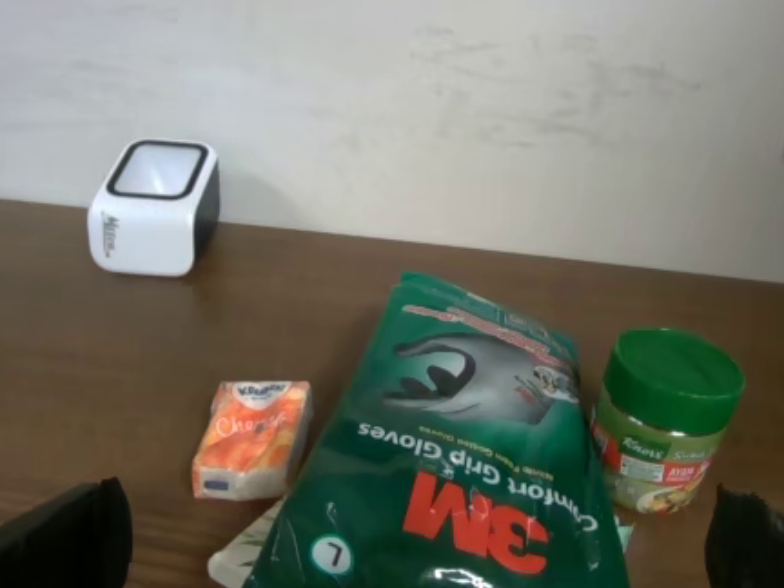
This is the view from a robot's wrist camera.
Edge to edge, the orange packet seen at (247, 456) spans 5 cm.
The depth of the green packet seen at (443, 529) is 22 cm.
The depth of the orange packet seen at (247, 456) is 31 cm.
